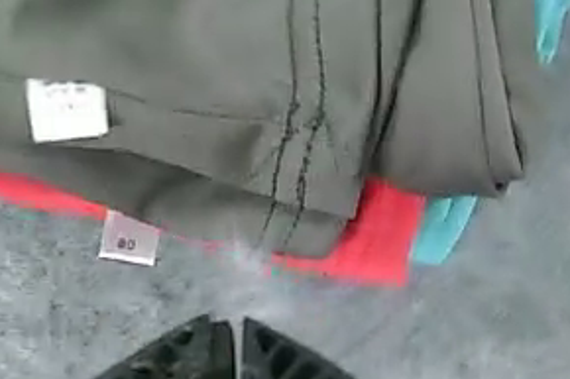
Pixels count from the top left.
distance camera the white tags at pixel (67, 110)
That's 18.7 centimetres.
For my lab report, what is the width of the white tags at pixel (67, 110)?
It's about 1.6 centimetres across.
